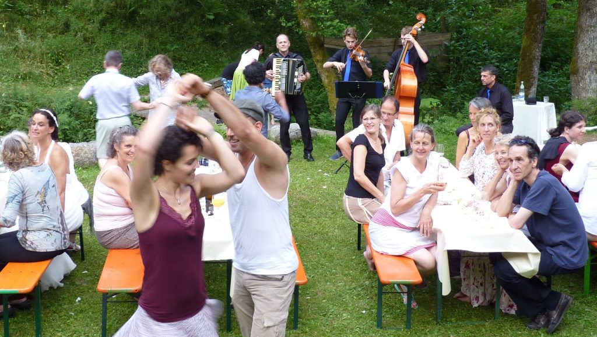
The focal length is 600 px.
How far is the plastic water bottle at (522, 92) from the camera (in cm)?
953.9
